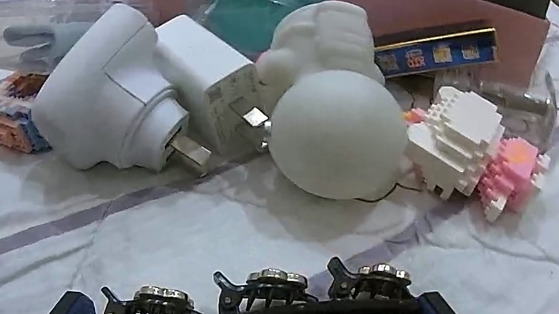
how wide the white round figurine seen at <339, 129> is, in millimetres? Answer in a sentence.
The real-world width of the white round figurine seen at <339, 129> is close to 44 mm.
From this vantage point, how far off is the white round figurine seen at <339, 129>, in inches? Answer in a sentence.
From where the picture was taken, the white round figurine seen at <339, 129> is about 4.7 in away.
